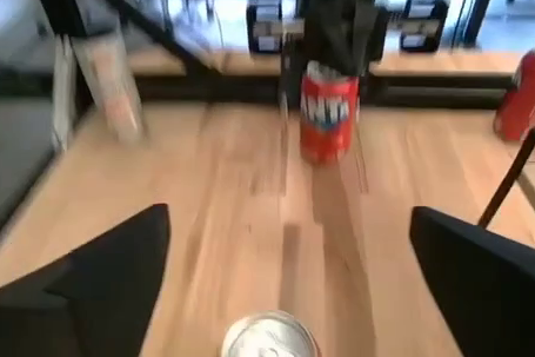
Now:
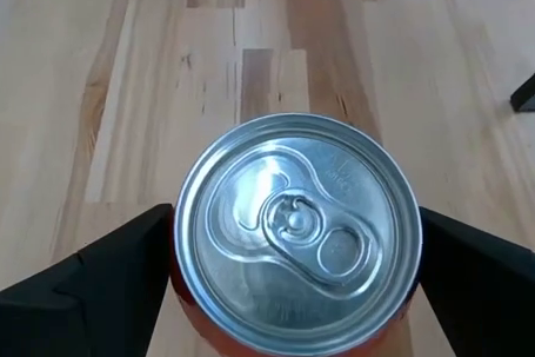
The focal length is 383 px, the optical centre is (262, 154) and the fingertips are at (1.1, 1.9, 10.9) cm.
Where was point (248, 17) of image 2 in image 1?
[288, 202]
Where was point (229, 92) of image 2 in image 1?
[274, 249]
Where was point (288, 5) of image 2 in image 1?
[313, 195]
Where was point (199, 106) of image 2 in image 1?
[255, 257]
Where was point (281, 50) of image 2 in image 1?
[307, 224]
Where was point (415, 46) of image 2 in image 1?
[393, 226]
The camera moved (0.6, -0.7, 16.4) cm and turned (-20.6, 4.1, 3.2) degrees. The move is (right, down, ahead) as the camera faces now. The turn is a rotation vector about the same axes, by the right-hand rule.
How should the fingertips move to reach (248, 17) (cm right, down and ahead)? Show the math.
Match in image 1: (288, 202)
Lens distortion: small
Corrected for the turn = (288, 202) rotated by (20.6, -4.1, -3.2) degrees = (259, 62)
Parallax in y = 62 - 17 = 45 px
Pixels from centre = 62 - 154 = -92 px
Depth = (focal length * move down - pixels from centre * move ahead) / parallax = (383 * (-0.7) - (-92) * 16.4) / 45 = (-268.1 - (-1508.8)) / 45 = 1240.7 / 45 = 27.6 cm
Right of the camera = (x - centre x) * depth / focal length = (248 - 262) * 27.6 / 383 = -1.0 cm
Down from the camera = (y - centre y) * depth / focal length = (17 - 154) * 27.6 / 383 = -9.9 cm
From the fingertips = (right, down, depth) - fingertips = (-1.0, -9.9, 27.6) - (1.1, 1.9, 10.9) = (-2.1, -11.8, 16.7) cm
Is that point where the fingertips would close? no
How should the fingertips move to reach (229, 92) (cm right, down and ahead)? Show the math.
Match in image 1: (274, 249)
Lens distortion: small
Corrected for the turn = (274, 249) rotated by (20.6, -4.1, -3.2) degrees = (248, 109)
Parallax in x = 248 - 229 = 19 px
Pixels from centre = 248 - 262 = -14 px
Depth = (focal length * move right - pixels from centre * move ahead) / parallax = (383 * 0.6 - (-14) * 16.4) / 19 = (229.8 - (-229.6)) / 19 = 459.4 / 19 = 24.2 cm
Right of the camera = (x - centre x) * depth / focal length = (229 - 262) * 24.2 / 383 = -2.1 cm
Down from the camera = (y - centre y) * depth / focal length = (92 - 154) * 24.2 / 383 = -3.9 cm
From the fingertips = (right, down, depth) - fingertips = (-2.1, -3.9, 24.2) - (1.1, 1.9, 10.9) = (-3.2, -5.8, 13.3) cm
Is that point where the fingertips would close? no
